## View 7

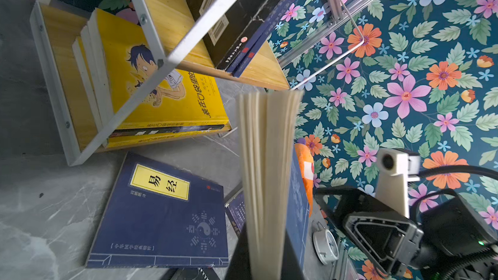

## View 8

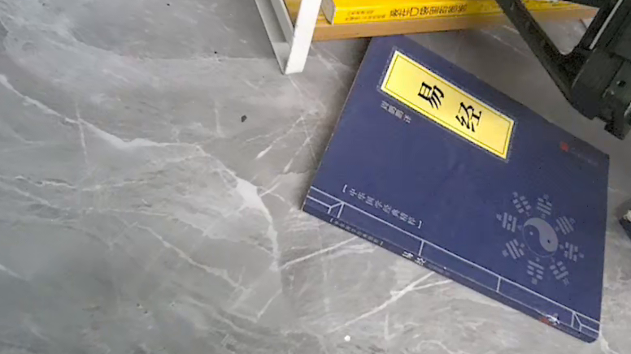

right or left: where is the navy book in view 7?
left

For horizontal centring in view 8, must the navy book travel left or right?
left

